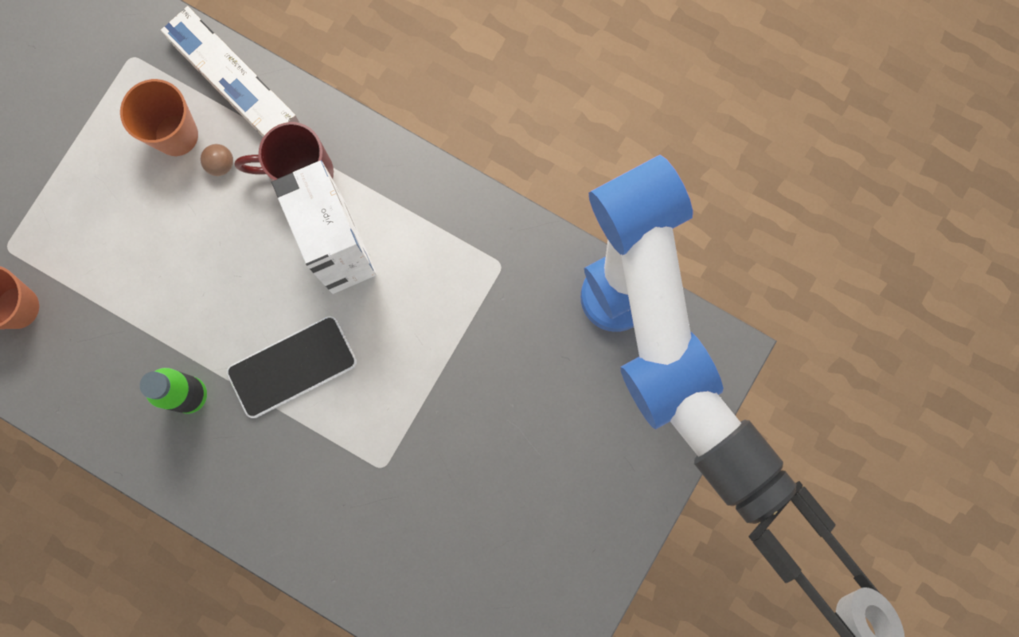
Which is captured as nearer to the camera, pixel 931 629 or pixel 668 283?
pixel 668 283

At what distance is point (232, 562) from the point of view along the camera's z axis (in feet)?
6.362

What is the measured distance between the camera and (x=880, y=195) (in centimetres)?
203.8

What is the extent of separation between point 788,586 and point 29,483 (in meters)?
1.355

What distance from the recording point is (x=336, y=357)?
4.404ft

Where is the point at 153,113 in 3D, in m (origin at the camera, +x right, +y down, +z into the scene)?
(-0.442, -0.254, 1.366)

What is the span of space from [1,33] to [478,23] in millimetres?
919

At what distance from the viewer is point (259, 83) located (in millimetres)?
1363

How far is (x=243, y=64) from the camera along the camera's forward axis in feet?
4.484

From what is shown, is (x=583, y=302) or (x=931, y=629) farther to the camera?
(x=931, y=629)

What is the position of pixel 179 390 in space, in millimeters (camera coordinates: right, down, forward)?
(-373, 81, 1244)

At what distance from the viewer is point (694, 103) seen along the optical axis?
2065 millimetres

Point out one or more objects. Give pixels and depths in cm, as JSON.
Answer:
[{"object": "box", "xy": [227, 72], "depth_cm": 136.5}, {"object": "cup", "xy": [159, 117], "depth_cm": 138.2}]

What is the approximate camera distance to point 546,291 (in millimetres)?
1364

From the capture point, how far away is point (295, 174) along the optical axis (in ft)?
3.942

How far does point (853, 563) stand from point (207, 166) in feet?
2.853

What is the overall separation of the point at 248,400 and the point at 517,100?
950 mm
